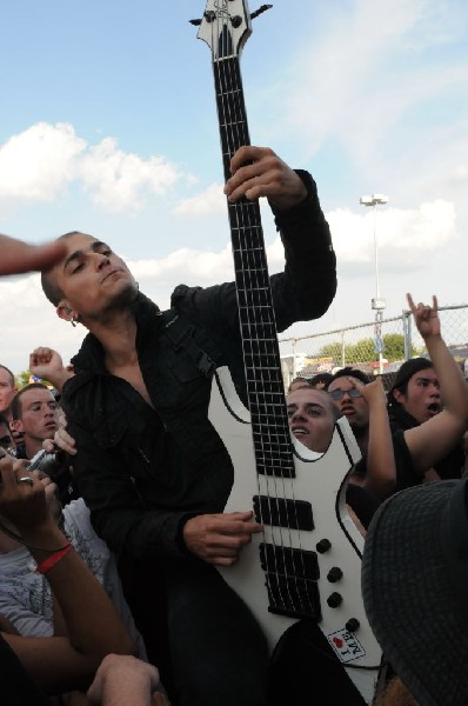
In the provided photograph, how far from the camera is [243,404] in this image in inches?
102

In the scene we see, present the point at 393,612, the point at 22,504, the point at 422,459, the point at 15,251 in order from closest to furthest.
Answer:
the point at 15,251 < the point at 393,612 < the point at 22,504 < the point at 422,459

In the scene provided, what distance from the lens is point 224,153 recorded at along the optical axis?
7.81 ft

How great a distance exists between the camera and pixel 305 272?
237cm

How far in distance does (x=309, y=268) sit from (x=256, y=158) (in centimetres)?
40

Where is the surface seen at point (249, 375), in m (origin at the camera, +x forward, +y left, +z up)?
(2.43, -0.05, -0.08)

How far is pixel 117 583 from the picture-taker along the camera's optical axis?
8.78 ft

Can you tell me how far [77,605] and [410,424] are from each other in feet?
10.1

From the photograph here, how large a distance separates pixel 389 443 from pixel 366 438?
2.92 ft

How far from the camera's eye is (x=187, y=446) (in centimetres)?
249

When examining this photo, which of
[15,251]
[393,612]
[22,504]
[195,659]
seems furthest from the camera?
[195,659]

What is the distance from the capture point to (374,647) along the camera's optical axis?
2.12 meters

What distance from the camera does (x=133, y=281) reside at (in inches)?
106

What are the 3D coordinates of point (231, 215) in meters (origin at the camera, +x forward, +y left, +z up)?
(2.40, 0.01, 0.45)

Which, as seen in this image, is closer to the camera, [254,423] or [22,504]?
[22,504]

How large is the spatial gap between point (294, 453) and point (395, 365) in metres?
7.28

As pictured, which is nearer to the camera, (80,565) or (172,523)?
(80,565)

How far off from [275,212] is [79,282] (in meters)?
0.81

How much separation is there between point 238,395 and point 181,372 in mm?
218

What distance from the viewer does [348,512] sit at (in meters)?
2.26

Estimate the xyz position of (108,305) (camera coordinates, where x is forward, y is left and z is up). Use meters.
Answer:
(2.62, 0.45, 0.17)

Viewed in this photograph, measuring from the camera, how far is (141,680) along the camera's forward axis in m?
1.79

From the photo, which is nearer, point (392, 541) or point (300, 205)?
point (392, 541)
